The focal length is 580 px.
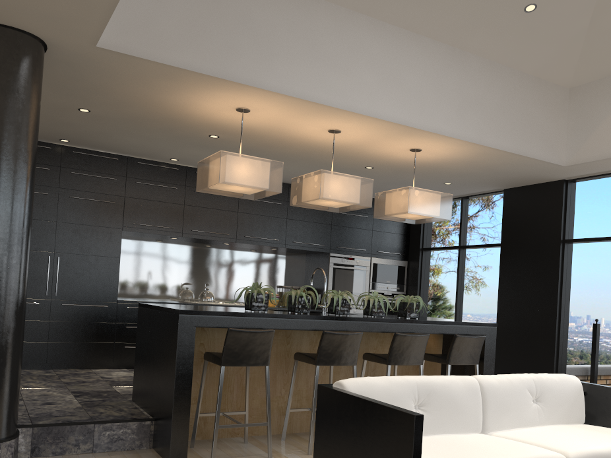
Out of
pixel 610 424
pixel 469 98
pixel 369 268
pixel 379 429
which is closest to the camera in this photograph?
pixel 379 429

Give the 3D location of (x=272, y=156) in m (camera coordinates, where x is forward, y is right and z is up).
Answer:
(6.58, -0.36, 0.79)

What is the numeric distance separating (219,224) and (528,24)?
417 cm

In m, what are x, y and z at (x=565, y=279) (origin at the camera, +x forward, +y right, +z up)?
(6.61, 2.98, -0.58)

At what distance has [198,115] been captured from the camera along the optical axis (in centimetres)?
525

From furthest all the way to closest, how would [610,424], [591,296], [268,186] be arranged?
[591,296], [268,186], [610,424]

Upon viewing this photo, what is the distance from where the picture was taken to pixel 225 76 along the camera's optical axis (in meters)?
4.32

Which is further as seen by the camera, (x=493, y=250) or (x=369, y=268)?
(x=369, y=268)

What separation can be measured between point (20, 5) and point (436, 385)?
3.16m

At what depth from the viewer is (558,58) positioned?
18.8 ft

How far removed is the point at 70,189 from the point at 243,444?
3.72m

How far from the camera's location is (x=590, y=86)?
6003 mm

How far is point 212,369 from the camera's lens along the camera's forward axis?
4.69 metres

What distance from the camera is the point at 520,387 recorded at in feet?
11.6

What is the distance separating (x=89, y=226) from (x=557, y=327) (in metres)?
5.47

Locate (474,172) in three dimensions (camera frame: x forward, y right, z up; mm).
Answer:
(6685, 1918, 636)

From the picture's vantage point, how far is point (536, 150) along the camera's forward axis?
5.92 metres

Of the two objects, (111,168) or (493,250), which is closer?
(111,168)

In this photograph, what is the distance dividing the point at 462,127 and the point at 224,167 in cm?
230

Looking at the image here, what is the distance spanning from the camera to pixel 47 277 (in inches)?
254

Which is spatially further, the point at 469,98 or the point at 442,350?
the point at 442,350

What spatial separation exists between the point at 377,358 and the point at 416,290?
3926 millimetres

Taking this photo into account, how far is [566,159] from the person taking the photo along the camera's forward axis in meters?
6.13
